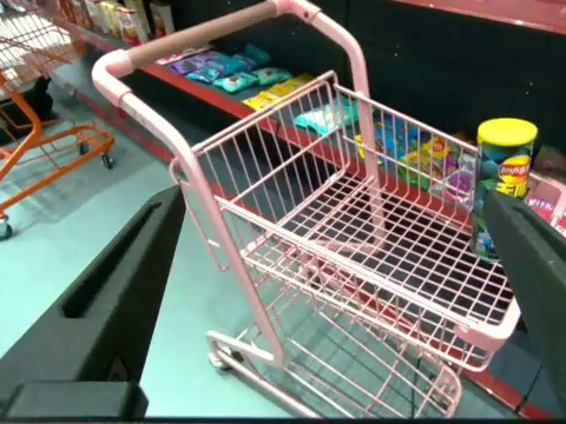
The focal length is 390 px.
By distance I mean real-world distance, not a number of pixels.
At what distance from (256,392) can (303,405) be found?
0.466ft

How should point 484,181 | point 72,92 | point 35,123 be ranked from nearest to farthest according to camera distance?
point 484,181 → point 35,123 → point 72,92

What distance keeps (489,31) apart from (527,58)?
0.338 ft

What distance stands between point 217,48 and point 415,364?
1347 millimetres

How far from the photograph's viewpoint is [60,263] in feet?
4.958

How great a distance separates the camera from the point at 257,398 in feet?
3.419

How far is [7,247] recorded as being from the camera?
1.614m

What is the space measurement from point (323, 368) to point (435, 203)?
1.854ft

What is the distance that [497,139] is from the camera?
46.9 centimetres

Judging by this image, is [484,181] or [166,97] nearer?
[484,181]

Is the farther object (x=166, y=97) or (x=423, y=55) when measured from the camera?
(x=166, y=97)

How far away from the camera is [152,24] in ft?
5.570

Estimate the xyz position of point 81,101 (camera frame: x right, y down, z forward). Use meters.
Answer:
(-1.223, -0.673, 2.426)

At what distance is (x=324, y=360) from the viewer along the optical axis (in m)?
1.077

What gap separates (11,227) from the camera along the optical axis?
5.509ft

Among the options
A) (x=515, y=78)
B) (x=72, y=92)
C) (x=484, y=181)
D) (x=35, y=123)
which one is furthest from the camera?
(x=72, y=92)

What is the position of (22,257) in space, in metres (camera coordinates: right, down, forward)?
(-1.018, 0.180, 1.564)

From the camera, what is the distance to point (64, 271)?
4.849ft

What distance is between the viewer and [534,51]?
79.2 centimetres

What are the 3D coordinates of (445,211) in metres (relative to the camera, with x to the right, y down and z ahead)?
(0.357, -0.001, 0.817)

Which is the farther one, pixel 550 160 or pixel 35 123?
pixel 35 123

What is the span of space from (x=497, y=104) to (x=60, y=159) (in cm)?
196.6

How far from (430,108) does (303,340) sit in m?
0.761
